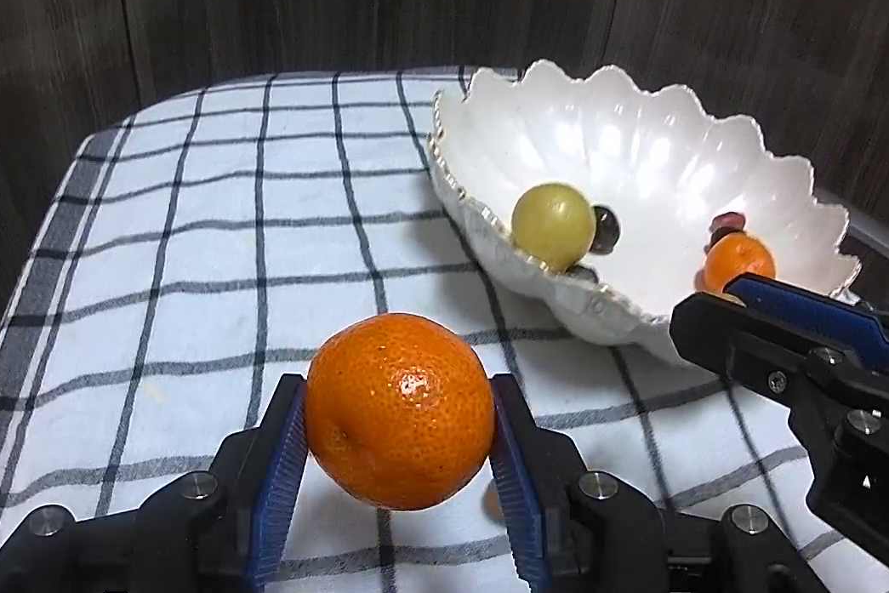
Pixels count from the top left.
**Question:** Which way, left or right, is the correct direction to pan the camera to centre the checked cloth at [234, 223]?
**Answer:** left

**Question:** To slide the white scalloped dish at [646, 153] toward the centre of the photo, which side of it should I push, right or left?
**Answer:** right

